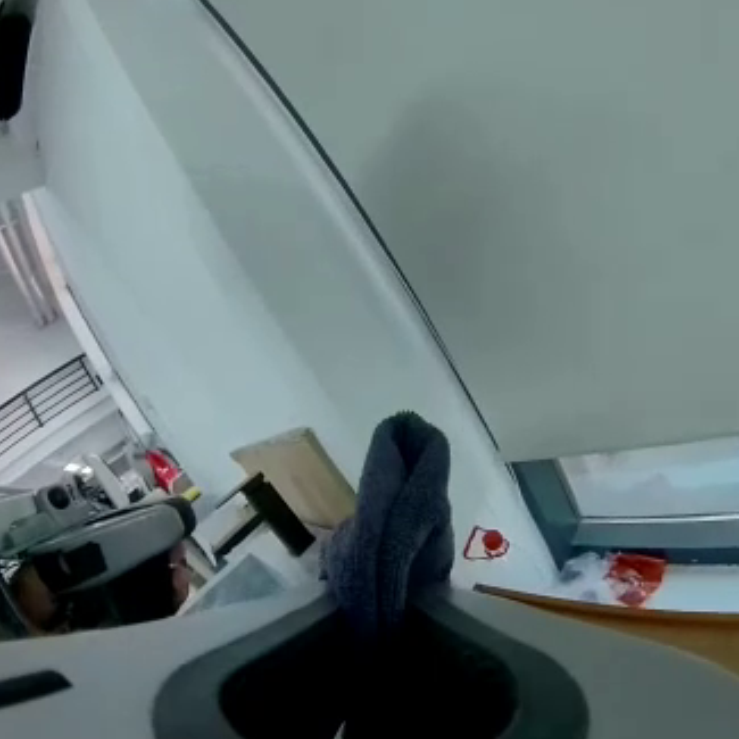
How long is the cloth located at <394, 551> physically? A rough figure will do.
6 centimetres
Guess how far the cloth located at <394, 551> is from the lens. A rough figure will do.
9 centimetres
